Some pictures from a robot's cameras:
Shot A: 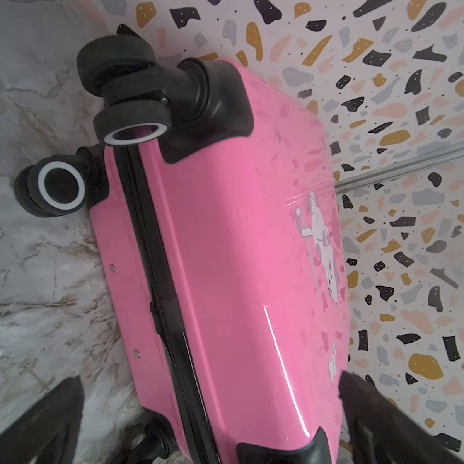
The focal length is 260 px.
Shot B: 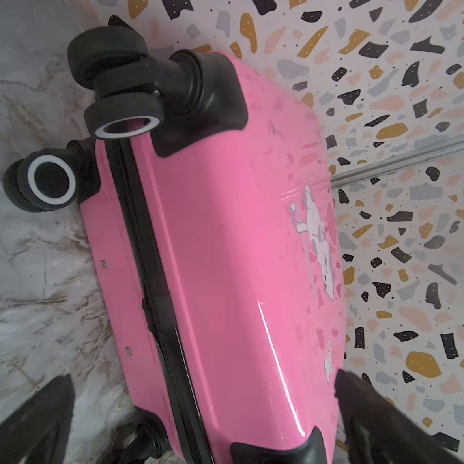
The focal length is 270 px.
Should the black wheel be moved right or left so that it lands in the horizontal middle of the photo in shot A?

Right.

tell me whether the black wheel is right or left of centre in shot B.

Left.

